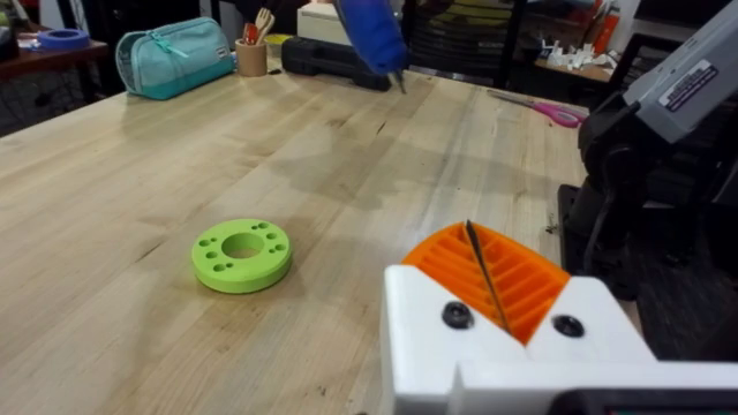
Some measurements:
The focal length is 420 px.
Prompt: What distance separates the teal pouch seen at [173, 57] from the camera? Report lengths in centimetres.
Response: 69.0 centimetres

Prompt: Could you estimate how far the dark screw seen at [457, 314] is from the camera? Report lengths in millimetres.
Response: 115 millimetres

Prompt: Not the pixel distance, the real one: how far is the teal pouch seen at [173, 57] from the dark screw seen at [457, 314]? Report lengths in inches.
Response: 28.6 inches

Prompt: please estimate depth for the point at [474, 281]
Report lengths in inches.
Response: 5.2 inches

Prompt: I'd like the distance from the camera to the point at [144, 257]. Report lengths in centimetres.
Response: 39.4 centimetres

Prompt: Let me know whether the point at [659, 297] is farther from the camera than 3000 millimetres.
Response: Nope

